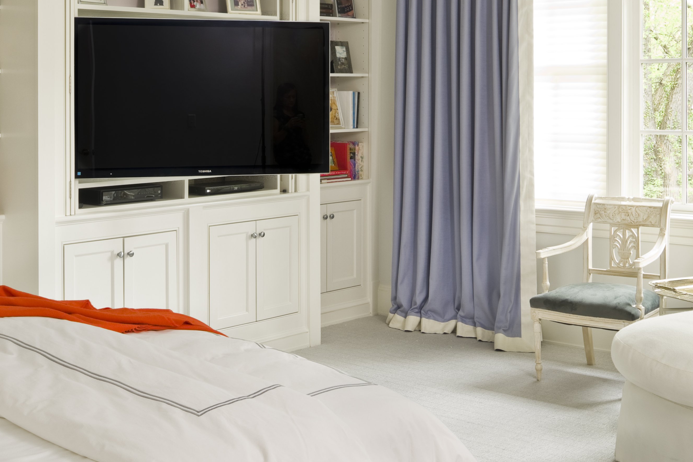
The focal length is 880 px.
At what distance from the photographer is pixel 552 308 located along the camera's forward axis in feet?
13.5

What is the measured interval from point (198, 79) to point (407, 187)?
158 cm

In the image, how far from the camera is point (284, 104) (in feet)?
14.1

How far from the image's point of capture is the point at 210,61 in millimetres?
4096

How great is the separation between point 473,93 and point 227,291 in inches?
68.6

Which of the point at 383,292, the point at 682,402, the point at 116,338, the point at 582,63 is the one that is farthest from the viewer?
the point at 383,292

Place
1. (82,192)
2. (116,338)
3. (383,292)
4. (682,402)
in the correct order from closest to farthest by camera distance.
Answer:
(116,338), (682,402), (82,192), (383,292)

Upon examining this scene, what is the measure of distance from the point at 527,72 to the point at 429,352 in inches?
62.2

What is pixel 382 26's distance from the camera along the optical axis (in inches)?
212

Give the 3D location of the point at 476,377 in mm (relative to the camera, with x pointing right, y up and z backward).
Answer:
(625, -706, -4300)

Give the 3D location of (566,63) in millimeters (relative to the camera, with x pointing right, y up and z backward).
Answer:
(1195, 912, -4809)

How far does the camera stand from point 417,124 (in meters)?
5.13

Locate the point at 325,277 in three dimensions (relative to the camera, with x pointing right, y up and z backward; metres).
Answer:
(-0.13, -0.28, -5.33)

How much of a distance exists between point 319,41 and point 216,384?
2788mm

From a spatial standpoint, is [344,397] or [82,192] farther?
[82,192]

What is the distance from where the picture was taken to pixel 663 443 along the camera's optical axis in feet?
9.71

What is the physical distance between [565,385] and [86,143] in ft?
8.01

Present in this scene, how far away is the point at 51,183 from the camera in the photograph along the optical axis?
3714 millimetres

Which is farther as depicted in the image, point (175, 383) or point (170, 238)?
point (170, 238)

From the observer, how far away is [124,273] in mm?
4043

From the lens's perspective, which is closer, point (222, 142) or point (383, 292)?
point (222, 142)

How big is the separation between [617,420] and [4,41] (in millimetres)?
3013

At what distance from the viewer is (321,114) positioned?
4.37 metres
